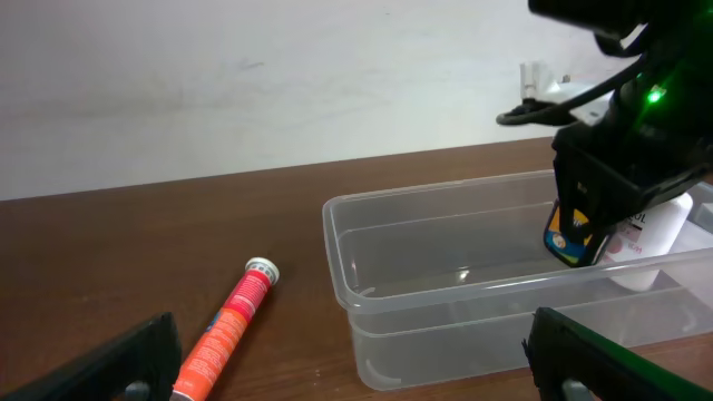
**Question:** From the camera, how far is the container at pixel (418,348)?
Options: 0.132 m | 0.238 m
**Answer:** 0.238 m

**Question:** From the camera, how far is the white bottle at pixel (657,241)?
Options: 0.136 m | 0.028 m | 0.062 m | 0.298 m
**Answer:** 0.298 m

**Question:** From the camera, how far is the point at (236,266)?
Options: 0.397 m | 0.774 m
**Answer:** 0.397 m

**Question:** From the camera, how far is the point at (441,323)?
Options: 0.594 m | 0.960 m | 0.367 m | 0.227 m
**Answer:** 0.227 m

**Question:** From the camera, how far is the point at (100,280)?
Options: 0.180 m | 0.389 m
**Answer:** 0.389 m

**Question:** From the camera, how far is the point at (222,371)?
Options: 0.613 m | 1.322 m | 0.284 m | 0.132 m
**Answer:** 0.284 m

